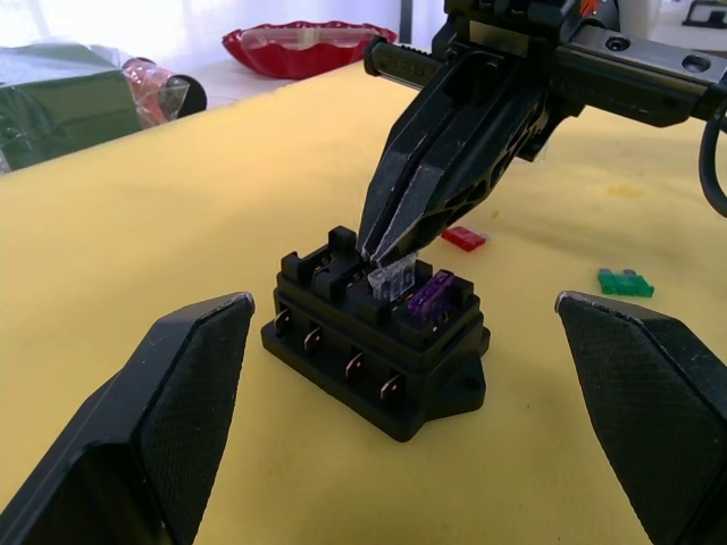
Q: how much behind pixel (568, 307) is the pale grey fuse seen at (391, 277)
Answer in a sentence.
A: Depth difference is 3.4 cm.
Q: i need the depth for pixel (635, 261)
Tell me briefly.
A: 19.9 cm, roughly.
Q: Tell me the distance from the viewpoint to the purple fuse seen at (433, 295). Tell me briefly.
A: Approximately 13.0 cm.
Q: Say the depth of the fuse box seen at (375, 342). Tell me briefly.
A: Roughly 13.1 cm from the viewpoint.
Q: Depth reading at pixel (436, 468)? Answer in a sentence.
A: The camera is 12.0 cm from pixel (436, 468).
Q: what depth is pixel (470, 183) at
Tell me briefly.
A: Around 12.8 cm.
